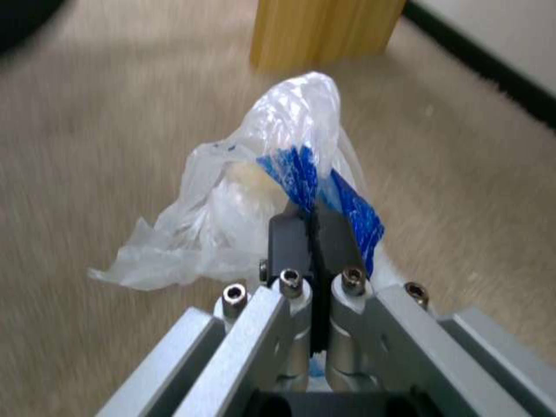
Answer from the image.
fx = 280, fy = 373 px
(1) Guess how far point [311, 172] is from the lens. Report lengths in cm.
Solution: 13.4 cm
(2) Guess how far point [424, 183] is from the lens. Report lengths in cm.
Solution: 28.6 cm
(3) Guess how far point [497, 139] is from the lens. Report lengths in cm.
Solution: 39.5 cm
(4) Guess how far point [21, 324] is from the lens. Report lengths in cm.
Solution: 13.2 cm
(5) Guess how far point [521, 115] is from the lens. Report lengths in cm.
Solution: 47.5 cm
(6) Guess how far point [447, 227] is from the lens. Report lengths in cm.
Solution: 25.8 cm
